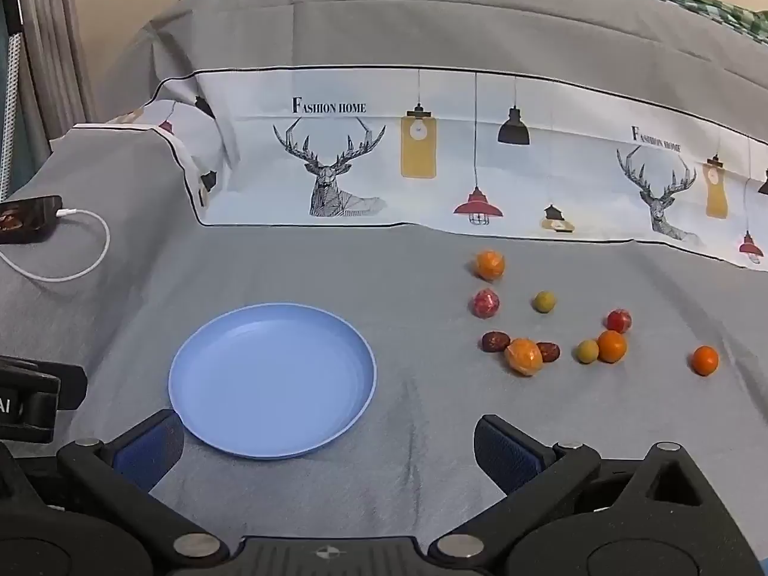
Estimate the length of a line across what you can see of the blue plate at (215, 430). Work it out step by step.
True size ≈ 20.1 cm
Edge pixels: (168, 381), (376, 381)
Size in pixels = 376 - 168 = 208 px
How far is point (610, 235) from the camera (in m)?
0.629
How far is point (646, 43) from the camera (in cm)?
54.9
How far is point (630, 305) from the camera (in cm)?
50.7
